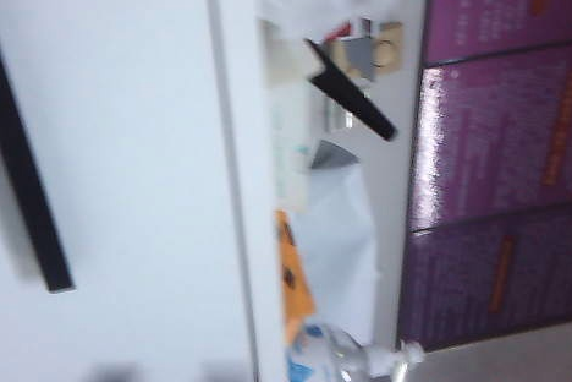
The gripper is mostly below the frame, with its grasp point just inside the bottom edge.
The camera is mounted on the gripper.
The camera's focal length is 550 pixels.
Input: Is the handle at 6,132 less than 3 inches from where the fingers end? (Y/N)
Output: N.
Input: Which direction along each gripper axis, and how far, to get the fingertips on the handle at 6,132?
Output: Left 3.3 inches, down 1.0 inches, forward 5.6 inches.
